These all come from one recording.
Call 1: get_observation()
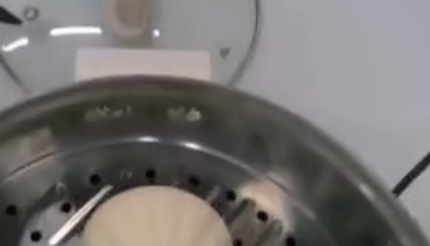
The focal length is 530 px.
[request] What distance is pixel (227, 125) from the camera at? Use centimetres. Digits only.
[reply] 30.6
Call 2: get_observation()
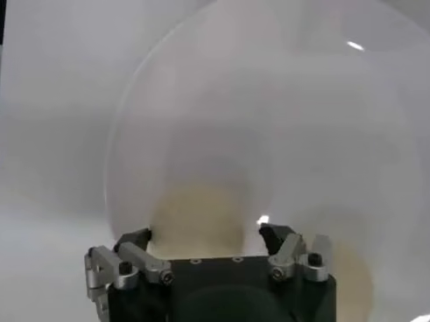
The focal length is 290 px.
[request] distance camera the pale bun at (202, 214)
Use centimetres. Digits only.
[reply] 23.6
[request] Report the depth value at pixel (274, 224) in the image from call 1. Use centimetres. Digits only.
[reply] 33.0
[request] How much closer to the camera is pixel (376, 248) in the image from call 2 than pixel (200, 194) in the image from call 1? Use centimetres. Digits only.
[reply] 7.3
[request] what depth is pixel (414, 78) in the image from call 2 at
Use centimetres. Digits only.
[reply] 26.1
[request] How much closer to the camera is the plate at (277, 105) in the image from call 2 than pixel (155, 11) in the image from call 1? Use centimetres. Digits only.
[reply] 28.1
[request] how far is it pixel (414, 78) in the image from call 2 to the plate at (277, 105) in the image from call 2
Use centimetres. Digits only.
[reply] 12.0
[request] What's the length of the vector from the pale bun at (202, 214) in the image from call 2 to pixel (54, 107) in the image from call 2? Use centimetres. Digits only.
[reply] 15.9
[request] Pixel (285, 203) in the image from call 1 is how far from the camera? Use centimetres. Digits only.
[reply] 33.0
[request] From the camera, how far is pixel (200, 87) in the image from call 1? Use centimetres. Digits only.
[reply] 29.1
